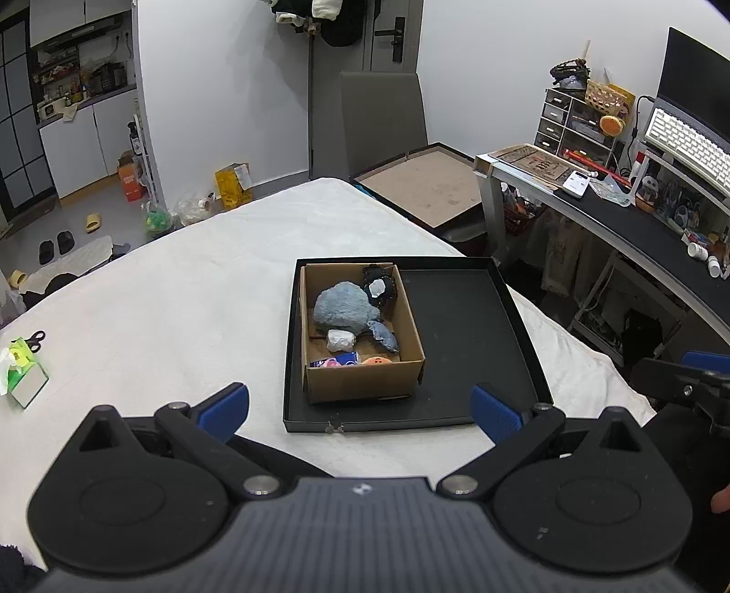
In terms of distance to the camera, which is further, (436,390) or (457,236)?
(457,236)

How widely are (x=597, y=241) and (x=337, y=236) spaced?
2.210 ft

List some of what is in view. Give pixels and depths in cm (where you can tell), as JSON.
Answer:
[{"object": "cluttered desk", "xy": [639, 210], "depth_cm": 54.5}, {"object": "shallow black tray", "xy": [465, 329], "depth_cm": 57.0}, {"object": "grey chair", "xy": [383, 119], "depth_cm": 99.7}, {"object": "blue-grey plush toy", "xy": [345, 310], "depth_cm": 48.5}, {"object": "green tissue pack", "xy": [20, 370]}, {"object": "brown cardboard box", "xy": [365, 381], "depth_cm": 41.5}]

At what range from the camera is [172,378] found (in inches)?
18.39

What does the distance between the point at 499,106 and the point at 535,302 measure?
63.8cm

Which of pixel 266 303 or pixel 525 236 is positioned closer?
pixel 266 303

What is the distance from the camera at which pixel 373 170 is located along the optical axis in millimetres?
969

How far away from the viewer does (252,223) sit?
2.592 ft

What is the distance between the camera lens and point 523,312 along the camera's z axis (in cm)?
59.6

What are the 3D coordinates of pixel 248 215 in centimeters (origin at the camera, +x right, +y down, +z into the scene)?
(-28.3, -22.4, 81.1)

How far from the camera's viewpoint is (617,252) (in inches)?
26.13

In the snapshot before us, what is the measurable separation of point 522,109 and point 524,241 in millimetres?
442

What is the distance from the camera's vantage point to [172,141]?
128.7 cm

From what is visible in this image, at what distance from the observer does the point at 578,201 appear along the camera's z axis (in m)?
0.507

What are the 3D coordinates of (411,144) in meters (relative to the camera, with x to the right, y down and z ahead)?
(0.187, -0.576, 1.120)

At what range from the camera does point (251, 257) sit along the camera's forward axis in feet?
2.280

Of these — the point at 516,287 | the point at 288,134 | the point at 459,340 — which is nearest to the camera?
the point at 459,340

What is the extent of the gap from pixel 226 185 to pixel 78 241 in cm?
101.8
